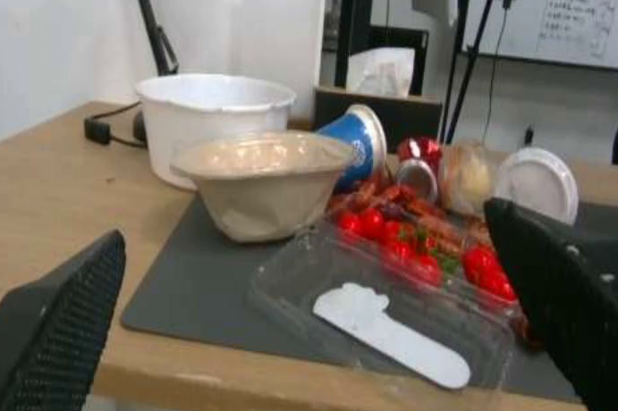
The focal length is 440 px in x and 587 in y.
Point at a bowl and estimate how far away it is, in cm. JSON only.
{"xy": [264, 183], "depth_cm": 40.8}
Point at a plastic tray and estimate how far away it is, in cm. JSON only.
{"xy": [317, 261], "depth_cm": 41.1}
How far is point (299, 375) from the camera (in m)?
0.300
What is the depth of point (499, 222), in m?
0.112
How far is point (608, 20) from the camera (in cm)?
244.2
